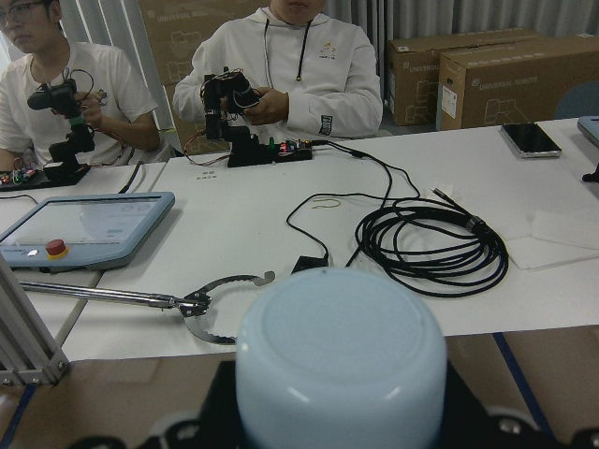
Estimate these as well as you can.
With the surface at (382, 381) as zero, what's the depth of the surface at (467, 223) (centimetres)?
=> 61.0 cm farther.
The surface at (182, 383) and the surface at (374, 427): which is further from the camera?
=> The surface at (182, 383), I'd say.
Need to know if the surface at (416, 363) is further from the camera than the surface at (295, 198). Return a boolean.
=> false
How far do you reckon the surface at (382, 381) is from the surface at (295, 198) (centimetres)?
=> Somewhere around 76.3 cm.
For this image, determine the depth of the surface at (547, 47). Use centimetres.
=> Estimated at 246.9 cm.
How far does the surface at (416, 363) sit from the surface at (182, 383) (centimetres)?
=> My estimate is 38.1 cm.
